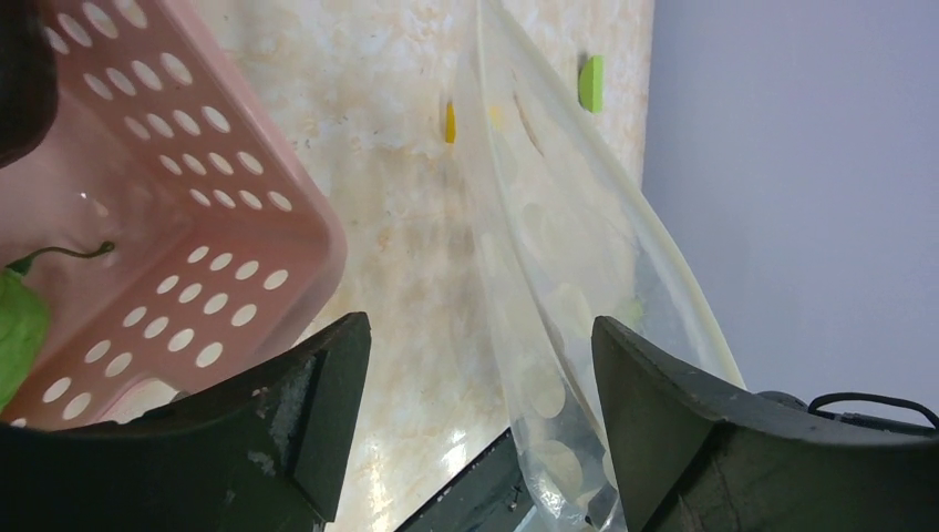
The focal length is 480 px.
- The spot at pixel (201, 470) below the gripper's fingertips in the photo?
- Yes
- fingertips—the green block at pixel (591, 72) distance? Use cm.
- 39.9 centimetres
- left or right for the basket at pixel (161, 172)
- Left
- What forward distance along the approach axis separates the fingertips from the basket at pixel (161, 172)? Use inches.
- 2.2 inches
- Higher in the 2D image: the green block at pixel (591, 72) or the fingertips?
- The green block at pixel (591, 72)
